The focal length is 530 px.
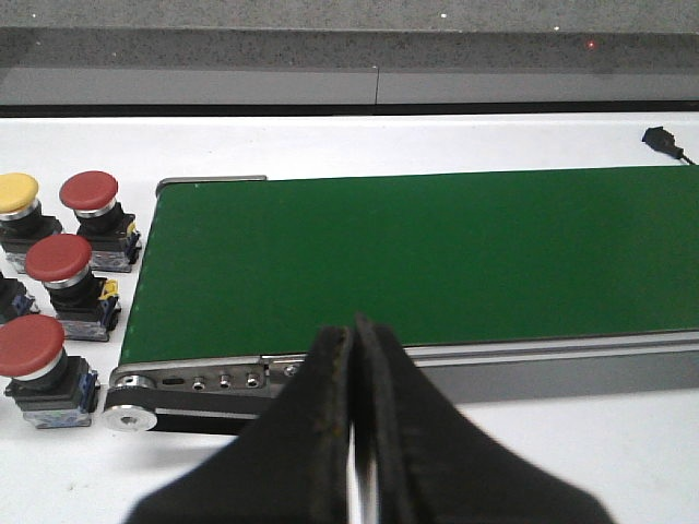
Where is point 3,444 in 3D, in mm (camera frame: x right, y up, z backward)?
(-210, -125, -326)

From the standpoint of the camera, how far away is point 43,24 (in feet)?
1.62

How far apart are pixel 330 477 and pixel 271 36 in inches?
19.81

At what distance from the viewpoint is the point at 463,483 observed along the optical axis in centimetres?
6.1

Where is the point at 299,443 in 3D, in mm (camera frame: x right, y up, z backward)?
(-7, -27, -70)

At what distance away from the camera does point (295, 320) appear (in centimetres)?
31.1

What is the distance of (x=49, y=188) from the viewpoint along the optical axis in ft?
1.58

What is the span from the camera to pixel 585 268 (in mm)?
346

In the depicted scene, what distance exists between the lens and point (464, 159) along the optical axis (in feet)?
1.76

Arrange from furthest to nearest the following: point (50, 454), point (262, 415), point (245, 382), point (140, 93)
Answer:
point (140, 93) → point (50, 454) → point (245, 382) → point (262, 415)

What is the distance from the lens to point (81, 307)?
1.162 ft

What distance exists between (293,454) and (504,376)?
287mm

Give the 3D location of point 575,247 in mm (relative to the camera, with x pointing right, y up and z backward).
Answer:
(150, -6, -359)

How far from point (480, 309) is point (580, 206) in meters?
0.13

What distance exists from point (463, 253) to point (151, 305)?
197 millimetres

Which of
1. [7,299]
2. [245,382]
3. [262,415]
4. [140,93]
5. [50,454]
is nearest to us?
[262,415]

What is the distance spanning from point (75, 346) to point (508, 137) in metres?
0.44

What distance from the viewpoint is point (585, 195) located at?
396mm

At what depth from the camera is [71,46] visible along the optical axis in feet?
1.66

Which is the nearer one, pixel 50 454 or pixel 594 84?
pixel 50 454

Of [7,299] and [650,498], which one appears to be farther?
[7,299]

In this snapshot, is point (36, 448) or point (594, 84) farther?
point (594, 84)

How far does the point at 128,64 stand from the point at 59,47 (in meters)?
0.06
